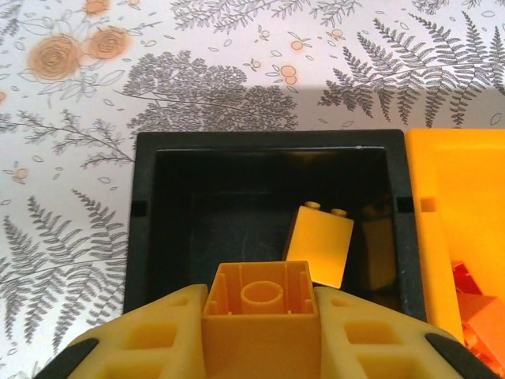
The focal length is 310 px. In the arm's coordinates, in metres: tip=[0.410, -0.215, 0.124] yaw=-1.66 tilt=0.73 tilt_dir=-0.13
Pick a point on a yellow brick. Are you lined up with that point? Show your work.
Yellow brick: pixel (260, 292)
Going straight down, the gripper lands at: (261, 302)
Offset right in the picture ~ 0.000 m
Offset up in the picture ~ 0.003 m
Picture right, in the arm's axes = (cos(yaw), sin(yaw)) = (cos(-1.66), sin(-1.66)) = (-0.089, -0.996)
Picture up, in the arm's axes = (-sin(yaw), cos(yaw)) = (0.996, -0.089)
Move = offset right * picture right + offset up * picture up = 0.000 * (-0.089, -0.996) + 0.003 * (0.996, -0.089) = (0.003, 0.000) m
Goal = tip + move = (0.410, -0.215) + (0.003, 0.000) = (0.413, -0.215) m
Distance to move = sqrt(0.003**2 + 0.000**2) = 0.003 m
Lined up (within 0.02 m)? 0.003 < 0.02, so yes
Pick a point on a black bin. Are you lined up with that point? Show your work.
Black bin: pixel (268, 140)
Going straight down, the gripper lands at: (261, 302)
Offset right in the picture ~ 0.005 m
Offset up in the picture ~ 0.065 m
Picture right, in the arm's axes = (cos(yaw), sin(yaw)) = (cos(-1.66), sin(-1.66)) = (-0.089, -0.996)
Picture up, in the arm's axes = (-sin(yaw), cos(yaw)) = (0.996, -0.089)
Move = offset right * picture right + offset up * picture up = 0.005 * (-0.089, -0.996) + 0.065 * (0.996, -0.089) = (0.064, -0.011) m
Goal = tip + move = (0.410, -0.215) + (0.064, -0.011) = (0.474, -0.226) m
Distance to move = sqrt(0.064**2 + (-0.011)**2) = 0.065 m
Lined up (within 0.02 m)? 0.065 >= 0.02, so no
